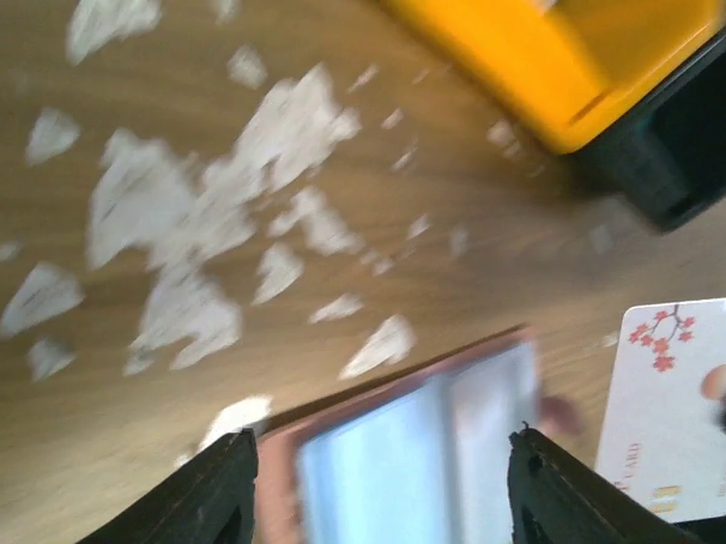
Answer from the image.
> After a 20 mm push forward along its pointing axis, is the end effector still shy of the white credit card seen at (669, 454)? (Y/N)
Y
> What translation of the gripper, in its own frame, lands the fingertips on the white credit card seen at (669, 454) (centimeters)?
9.2 right, then 3.8 down, then 4.0 forward
